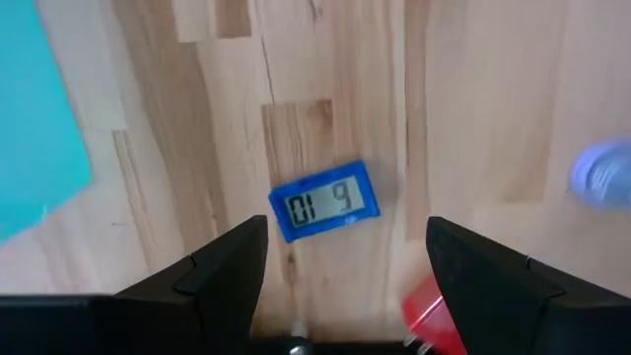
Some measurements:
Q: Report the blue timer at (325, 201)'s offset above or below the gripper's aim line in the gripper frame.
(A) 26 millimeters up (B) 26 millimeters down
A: B
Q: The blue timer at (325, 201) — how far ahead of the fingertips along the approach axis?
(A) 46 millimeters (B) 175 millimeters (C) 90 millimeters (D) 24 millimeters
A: C
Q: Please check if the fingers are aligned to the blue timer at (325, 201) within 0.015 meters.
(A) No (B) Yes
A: A
